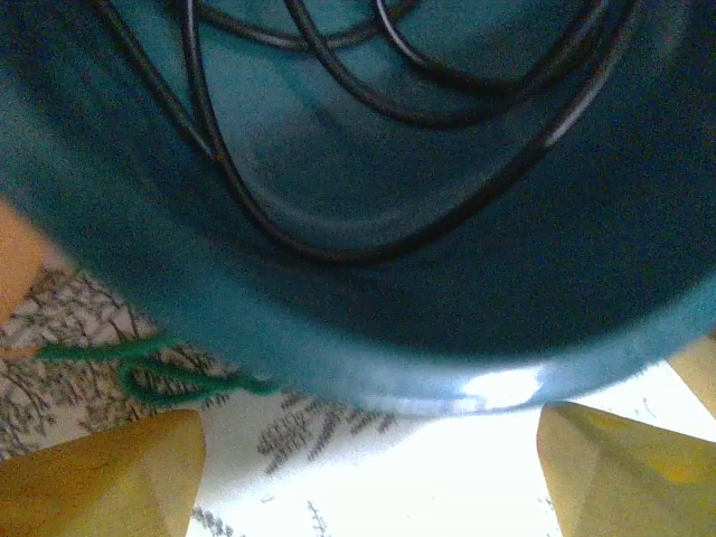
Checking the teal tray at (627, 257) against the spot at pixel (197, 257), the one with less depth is the spot at pixel (197, 257).
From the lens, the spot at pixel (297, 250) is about 9.0 cm away.
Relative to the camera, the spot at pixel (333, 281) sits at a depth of 7.9 cm.
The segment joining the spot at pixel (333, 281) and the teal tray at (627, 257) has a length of 4.6 cm.
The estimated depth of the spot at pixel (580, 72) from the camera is 11.1 cm.
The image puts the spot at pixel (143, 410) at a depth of 9.6 cm.
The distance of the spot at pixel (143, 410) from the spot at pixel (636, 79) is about 14.2 cm.
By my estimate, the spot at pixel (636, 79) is 10.9 cm from the camera.
